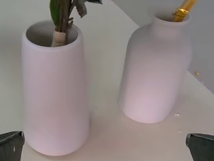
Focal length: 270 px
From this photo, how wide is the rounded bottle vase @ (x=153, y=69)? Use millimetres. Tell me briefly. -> The rounded bottle vase @ (x=153, y=69) has a width of 70 millimetres.
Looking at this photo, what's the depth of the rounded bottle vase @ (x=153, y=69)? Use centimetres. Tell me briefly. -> Relative to the camera, the rounded bottle vase @ (x=153, y=69) sits at a depth of 28.8 centimetres.
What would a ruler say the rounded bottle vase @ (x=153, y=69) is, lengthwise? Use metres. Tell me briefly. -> The maximum extent of the rounded bottle vase @ (x=153, y=69) is roughly 0.133 metres.
